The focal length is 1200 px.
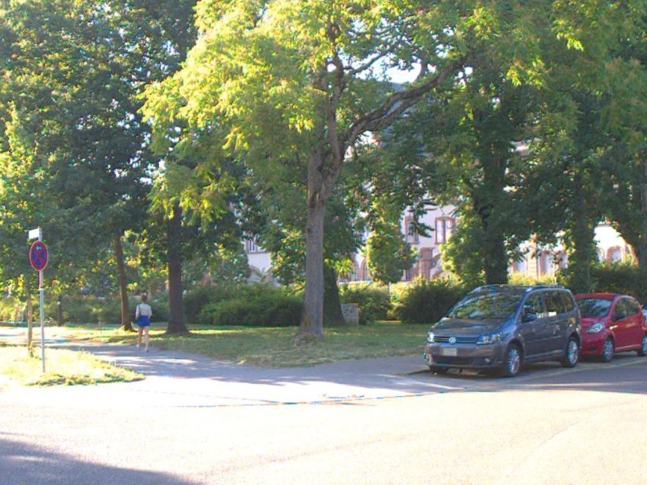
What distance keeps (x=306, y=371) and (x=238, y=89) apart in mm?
5695

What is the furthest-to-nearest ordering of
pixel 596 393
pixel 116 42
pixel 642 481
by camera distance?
pixel 116 42 → pixel 596 393 → pixel 642 481

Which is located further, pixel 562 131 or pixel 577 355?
pixel 562 131

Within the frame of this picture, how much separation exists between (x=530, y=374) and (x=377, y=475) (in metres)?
13.5

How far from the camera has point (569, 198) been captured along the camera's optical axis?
41067 millimetres

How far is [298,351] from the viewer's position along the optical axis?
1105 inches

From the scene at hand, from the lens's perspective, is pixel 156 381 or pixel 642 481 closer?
pixel 642 481

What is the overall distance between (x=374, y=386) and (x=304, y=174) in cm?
1581

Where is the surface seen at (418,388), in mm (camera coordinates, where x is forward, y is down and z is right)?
(20678, 2382, 1608)

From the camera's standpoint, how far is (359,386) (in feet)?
68.0

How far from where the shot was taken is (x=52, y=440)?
42.3 feet

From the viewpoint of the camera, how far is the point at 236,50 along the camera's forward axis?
24653 mm

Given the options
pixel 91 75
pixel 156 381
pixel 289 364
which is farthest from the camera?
pixel 91 75

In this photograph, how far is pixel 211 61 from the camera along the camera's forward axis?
24.6m

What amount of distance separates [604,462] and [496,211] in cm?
3139

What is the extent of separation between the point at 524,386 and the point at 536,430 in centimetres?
666

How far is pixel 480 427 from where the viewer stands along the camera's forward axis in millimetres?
13704

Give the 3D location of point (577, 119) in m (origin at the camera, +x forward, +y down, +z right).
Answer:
(38.88, -3.69, 7.97)

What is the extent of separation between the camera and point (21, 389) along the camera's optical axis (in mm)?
22752

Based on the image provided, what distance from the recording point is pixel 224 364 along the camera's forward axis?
88.3 ft

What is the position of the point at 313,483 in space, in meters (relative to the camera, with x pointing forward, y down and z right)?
(9.67, 1.86, -0.08)

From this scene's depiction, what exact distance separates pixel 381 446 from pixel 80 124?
36.6 meters

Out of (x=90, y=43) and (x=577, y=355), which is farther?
(x=90, y=43)
